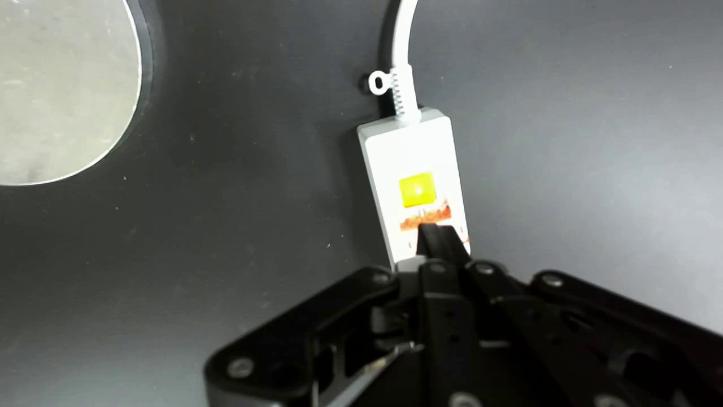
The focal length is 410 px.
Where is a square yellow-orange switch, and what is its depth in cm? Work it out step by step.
Location: (418, 190)
Endpoints: (402, 192), (434, 186)
Size in the image = √((434 - 402)² + (192 - 186)²) = 33 px
Real size ≈ 2.0 cm
Distance from the camera = focal length · real size / size in the image = 410 · 2.0 / 33 = 24.8 cm
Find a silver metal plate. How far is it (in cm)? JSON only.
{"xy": [69, 38], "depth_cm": 20.1}
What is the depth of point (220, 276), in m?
0.284
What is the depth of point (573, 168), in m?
0.296
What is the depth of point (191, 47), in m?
0.229
